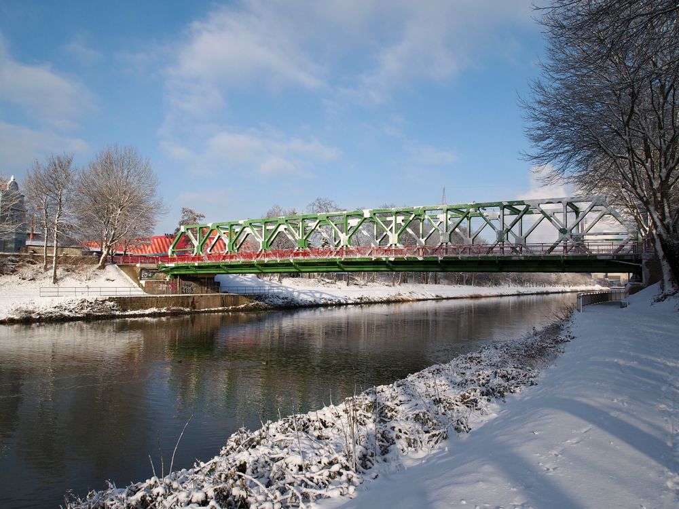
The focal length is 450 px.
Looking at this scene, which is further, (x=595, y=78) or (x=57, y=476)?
(x=595, y=78)

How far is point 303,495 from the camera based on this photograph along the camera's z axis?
617cm

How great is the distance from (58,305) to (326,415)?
33.8 metres

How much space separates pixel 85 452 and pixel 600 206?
36402 millimetres

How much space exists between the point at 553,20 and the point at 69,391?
19442 millimetres

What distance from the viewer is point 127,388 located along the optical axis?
52.4ft

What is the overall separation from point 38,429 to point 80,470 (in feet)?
10.4

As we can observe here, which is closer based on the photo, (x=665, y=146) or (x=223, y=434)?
(x=223, y=434)

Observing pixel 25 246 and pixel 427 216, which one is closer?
pixel 427 216

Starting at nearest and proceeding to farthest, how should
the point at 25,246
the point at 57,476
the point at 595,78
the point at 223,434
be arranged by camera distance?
1. the point at 57,476
2. the point at 223,434
3. the point at 595,78
4. the point at 25,246

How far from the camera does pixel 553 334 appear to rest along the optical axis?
71.9ft

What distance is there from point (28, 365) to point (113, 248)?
124 feet

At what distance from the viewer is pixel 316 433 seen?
869cm

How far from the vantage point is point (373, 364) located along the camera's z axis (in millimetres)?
21062

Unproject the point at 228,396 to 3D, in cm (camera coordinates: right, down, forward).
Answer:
(-375, 481, 1515)

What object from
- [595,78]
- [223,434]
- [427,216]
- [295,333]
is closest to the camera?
[223,434]

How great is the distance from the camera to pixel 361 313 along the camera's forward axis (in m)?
48.2

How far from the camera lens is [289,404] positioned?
1401 cm

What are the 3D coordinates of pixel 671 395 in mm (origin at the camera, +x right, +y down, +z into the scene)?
(5880, 2492, 7926)

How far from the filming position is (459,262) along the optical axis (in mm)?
31562

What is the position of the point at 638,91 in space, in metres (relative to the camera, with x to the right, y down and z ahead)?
(10.79, -5.86, 16.16)

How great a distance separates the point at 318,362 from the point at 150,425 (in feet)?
33.1

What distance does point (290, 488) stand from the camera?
6.13 m
